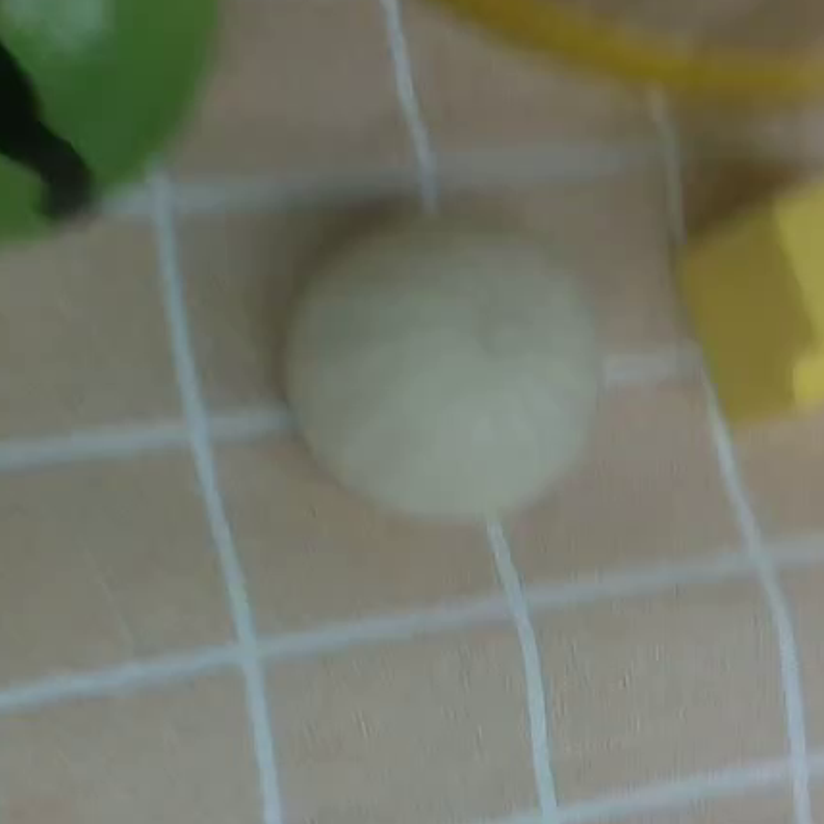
The width of the fuzzy bun at 443,362 is 5.0 cm.
The distance from the camera to the fuzzy bun at 443,362 is 26.3 cm.
